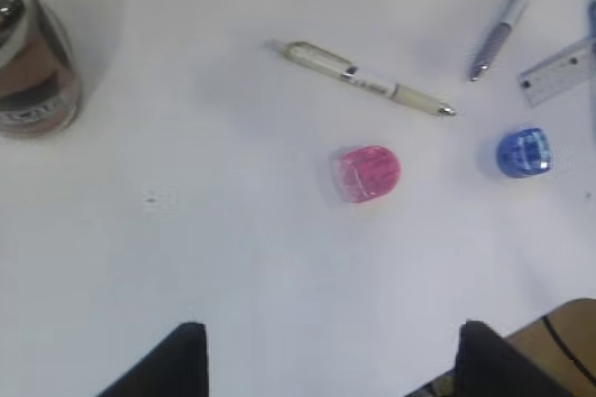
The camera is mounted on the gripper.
Query: Can the hand, opened 3 cm, get around the pink pencil sharpener @ 368,172? (yes/no)
Result: no
Query: Which is at less depth: the bottle @ 21,82 or the silver-and-white clicker pen @ 308,55?
Result: the bottle
